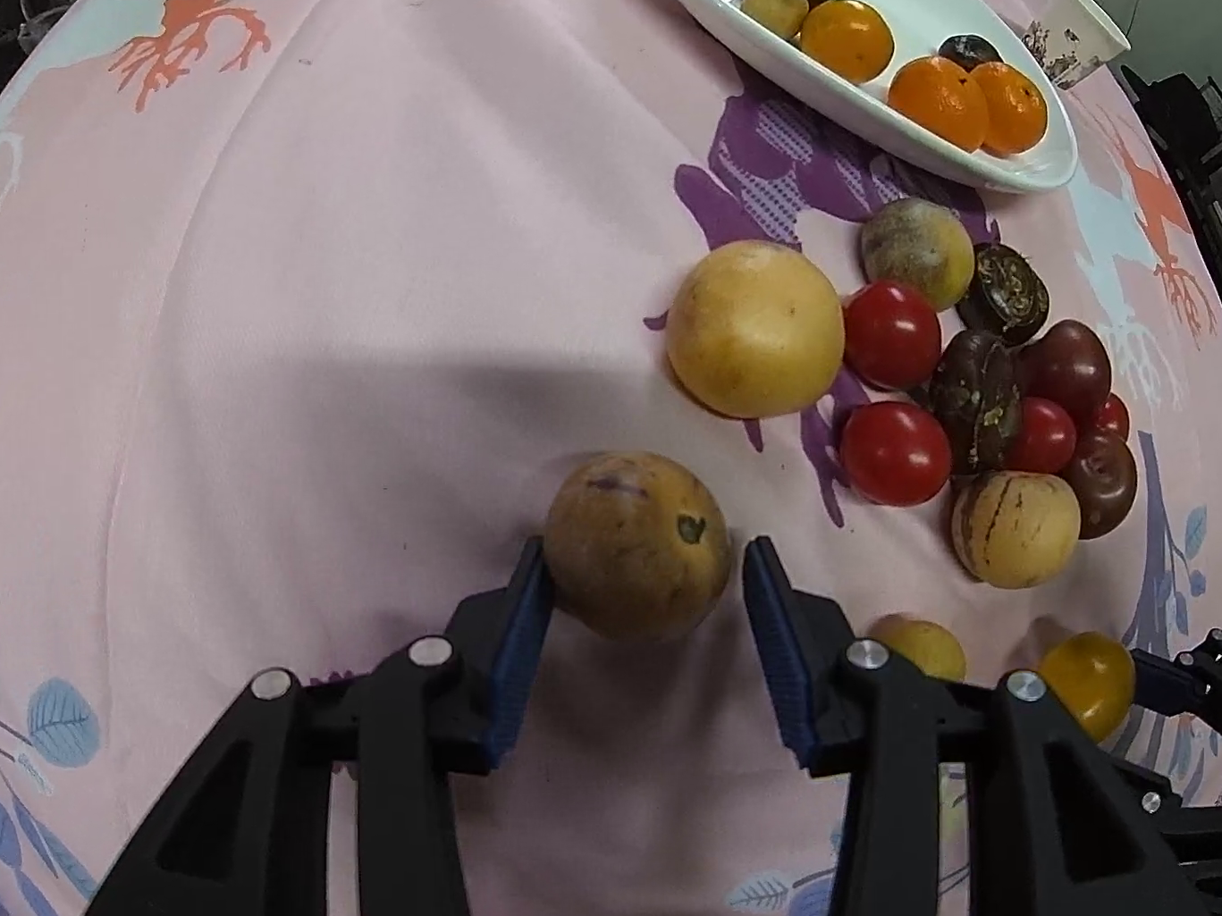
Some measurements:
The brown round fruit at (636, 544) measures 39 mm across.
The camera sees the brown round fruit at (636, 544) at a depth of 101 mm.
